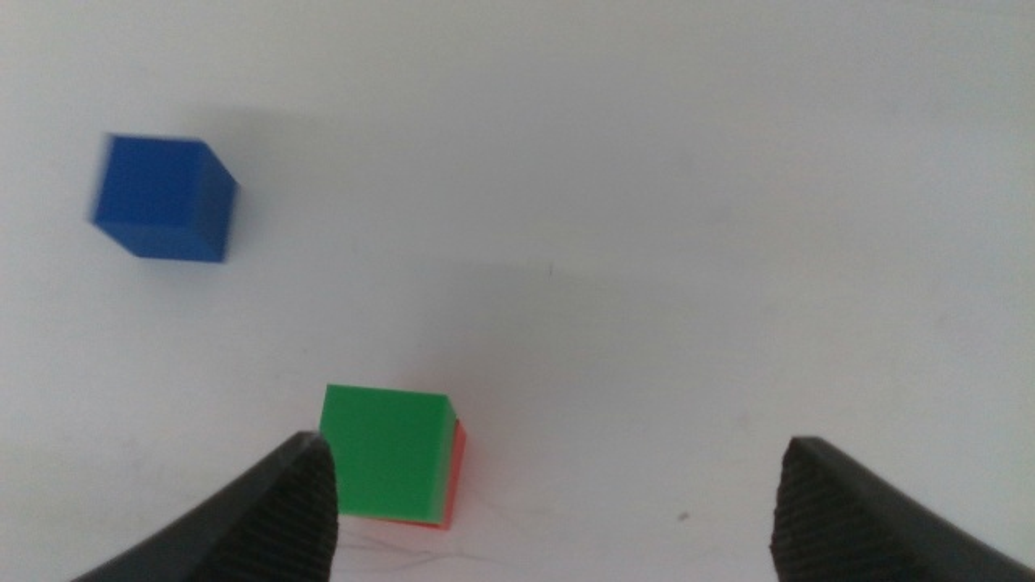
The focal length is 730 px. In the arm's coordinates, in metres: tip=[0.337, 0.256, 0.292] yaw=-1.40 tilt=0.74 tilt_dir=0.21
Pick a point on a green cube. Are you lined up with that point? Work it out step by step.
Green cube: pixel (385, 427)
Spot straight below the gripper: (547, 554)
Gap right in the picture ≈ -0.066 m
Gap up in the picture ≈ 0.044 m
Picture right, in the arm's axes = (cos(yaw), sin(yaw)) = (cos(-1.40), sin(-1.40)) = (0.170, -0.985)
Picture up, in the arm's axes = (-sin(yaw), cos(yaw)) = (0.985, 0.170)
Move = gap right * picture right + gap up * picture up = -0.066 * (0.170, -0.985) + 0.044 * (0.985, 0.170) = (0.032, 0.072) m
New position = tip + move = (0.337, 0.256) + (0.032, 0.072) = (0.369, 0.328) m
Length of the move = sqrt(0.032^2 + 0.072^2) = 0.079 m
Lined up (within 0.02 m)? 0.079 >= 0.02, so no
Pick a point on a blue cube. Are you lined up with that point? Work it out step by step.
Blue cube: pixel (164, 210)
Spot straight below the gripper: (547, 554)
Gap right in the picture ≈ -0.194 m
Gap up in the picture ≈ 0.161 m
Picture right, in the arm's axes = (cos(yaw), sin(yaw)) = (cos(-1.40), sin(-1.40)) = (0.170, -0.985)
Picture up, in the arm's axes = (-sin(yaw), cos(yaw)) = (0.985, 0.170)
Move = gap right * picture right + gap up * picture up = -0.194 * (0.170, -0.985) + 0.161 * (0.985, 0.170) = (0.126, 0.218) m
New position = tip + move = (0.337, 0.256) + (0.126, 0.218) = (0.463, 0.474) m
Length of the move = sqrt(0.126^2 + 0.218^2) = 0.252 m
Lined up (within 0.02 m)? 0.252 >= 0.02, so no
